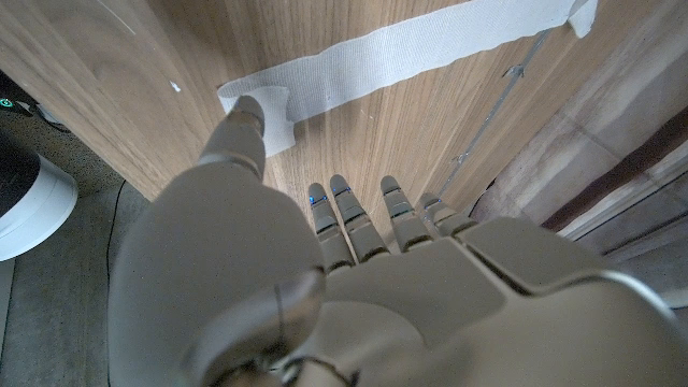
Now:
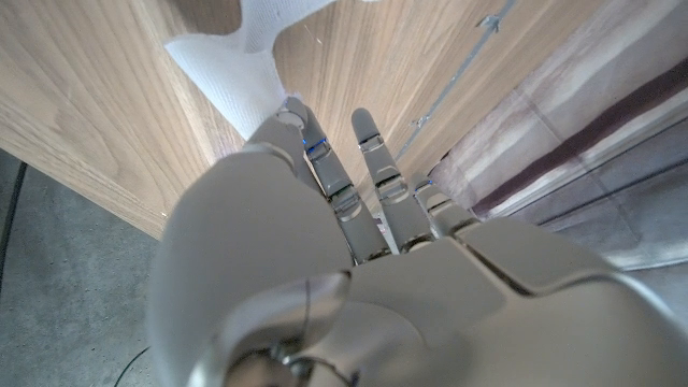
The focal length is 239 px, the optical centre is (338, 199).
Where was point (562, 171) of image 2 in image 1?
[629, 190]
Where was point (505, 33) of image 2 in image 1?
[532, 75]
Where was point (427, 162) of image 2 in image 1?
[472, 193]
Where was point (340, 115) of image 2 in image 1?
[387, 165]
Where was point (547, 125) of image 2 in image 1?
[600, 144]
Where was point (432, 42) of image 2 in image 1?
[463, 97]
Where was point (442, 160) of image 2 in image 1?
[488, 189]
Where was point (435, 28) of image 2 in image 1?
[464, 87]
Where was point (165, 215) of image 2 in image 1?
hidden
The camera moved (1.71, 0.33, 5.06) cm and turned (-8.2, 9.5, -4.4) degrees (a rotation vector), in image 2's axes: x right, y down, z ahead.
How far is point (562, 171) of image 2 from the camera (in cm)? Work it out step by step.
Match in image 1: (629, 190)
Lens distortion: small
With the camera's turn undone = (629, 190) rotated by (8.2, -9.5, 4.4) degrees = (549, 177)
Disparity in x = 549 - 562 = -13 px
Pixels from centre = 549 - 338 = 211 px
Depth = (focal length * move right - pixels from centre * move ahead) / disparity = (239 * 1.71 - 211 * 5.06) / (-13) = (408.69 - 1067.66) / (-13) = -658.97 / (-13) = 50.7 cm
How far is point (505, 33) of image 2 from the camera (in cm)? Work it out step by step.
Match in image 1: (532, 75)
Lens distortion: small, but non-square pixels can throw off triangulation
Depth: about 32.7 cm
